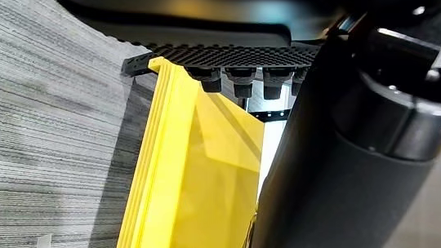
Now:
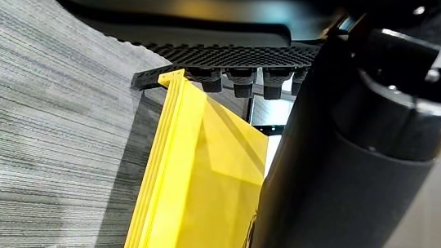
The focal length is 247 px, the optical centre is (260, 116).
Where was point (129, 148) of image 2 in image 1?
[122, 136]
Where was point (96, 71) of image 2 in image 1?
[85, 57]
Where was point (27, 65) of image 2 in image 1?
[12, 52]
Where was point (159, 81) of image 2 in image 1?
[149, 66]
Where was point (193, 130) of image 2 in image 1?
[186, 116]
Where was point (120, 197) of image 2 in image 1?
[115, 185]
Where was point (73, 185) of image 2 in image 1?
[66, 174]
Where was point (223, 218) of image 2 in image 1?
[220, 204]
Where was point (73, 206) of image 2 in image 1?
[68, 195]
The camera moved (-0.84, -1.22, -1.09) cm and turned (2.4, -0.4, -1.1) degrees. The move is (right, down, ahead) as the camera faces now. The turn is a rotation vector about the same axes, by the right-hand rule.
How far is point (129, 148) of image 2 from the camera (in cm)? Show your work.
In image 1: (122, 136)
Lens distortion: small
Without the rotation = (122, 136) rotated by (-2.4, 0.4, 1.1) degrees = (123, 144)
Parallax in x = 123 - 129 = -6 px, too small to triangulate
Depth ≈ 66.2 cm
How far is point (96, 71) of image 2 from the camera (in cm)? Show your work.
In image 1: (85, 57)
Lens distortion: small
Without the rotation = (85, 57) rotated by (-2.4, 0.4, 1.1) degrees = (90, 65)
Parallax in x = 90 - 96 = -6 px, too small to triangulate
Depth ≈ 59.1 cm
